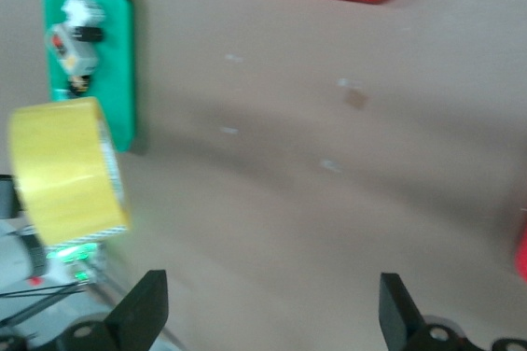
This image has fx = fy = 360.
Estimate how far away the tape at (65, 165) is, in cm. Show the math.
True span: about 12.2 cm
Opposite edges: (52, 102), (80, 242)
Span in the image = sqrt((80 - 52)^2 + (242 - 102)^2) = 143 px
Depth = focal length * true span / span in the image = 360 * 12.2 / 143 = 30.7 cm
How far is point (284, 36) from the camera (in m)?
0.556
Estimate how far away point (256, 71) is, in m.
0.596
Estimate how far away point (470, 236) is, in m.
0.492
